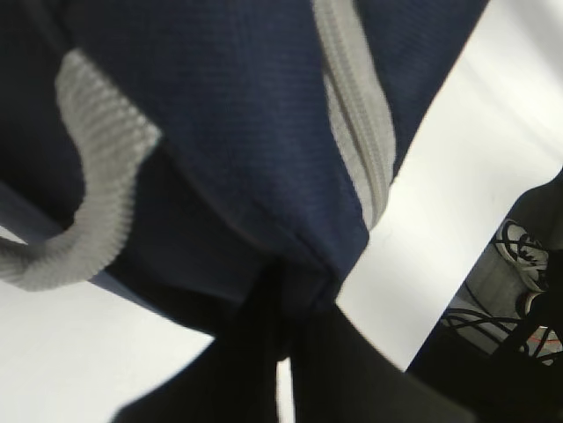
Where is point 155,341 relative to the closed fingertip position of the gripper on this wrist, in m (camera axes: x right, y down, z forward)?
(-0.089, 0.067, 0.178)

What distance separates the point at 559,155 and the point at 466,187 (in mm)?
129

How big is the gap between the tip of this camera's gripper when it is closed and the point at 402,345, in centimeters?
29.0

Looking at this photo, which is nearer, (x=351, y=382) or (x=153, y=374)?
(x=351, y=382)

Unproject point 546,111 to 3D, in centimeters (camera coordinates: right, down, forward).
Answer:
(27.3, -8.8, 45.0)

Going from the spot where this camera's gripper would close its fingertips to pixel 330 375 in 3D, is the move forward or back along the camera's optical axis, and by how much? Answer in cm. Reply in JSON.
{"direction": "back", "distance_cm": 5.1}

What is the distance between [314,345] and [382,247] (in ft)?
0.994

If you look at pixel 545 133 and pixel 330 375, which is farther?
pixel 545 133

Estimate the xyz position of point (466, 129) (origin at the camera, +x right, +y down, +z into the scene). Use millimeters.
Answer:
(174, -64, 409)

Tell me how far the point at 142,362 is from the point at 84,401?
4.1 centimetres

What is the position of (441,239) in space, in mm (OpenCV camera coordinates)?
(145, 38, 396)

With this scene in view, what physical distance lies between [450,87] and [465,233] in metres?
0.136

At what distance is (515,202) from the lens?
43.1 centimetres

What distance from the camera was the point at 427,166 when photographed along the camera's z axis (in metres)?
0.392

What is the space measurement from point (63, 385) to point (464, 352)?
609mm

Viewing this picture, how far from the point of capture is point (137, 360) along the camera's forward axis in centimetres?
29.4

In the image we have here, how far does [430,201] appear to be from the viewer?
15.45 inches

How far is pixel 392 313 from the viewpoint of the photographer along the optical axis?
373mm

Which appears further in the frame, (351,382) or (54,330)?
(54,330)

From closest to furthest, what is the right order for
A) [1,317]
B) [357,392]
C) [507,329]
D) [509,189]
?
[357,392] < [1,317] < [509,189] < [507,329]

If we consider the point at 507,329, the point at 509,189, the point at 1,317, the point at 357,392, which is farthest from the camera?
the point at 507,329

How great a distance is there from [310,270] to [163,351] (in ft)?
0.777

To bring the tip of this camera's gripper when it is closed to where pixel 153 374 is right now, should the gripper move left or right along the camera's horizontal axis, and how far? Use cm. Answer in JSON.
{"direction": "left", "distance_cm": 9.0}

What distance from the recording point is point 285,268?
0.342ft

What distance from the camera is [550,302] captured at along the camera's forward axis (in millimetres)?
597

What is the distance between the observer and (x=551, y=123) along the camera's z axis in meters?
0.452

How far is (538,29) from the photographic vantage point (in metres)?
0.448
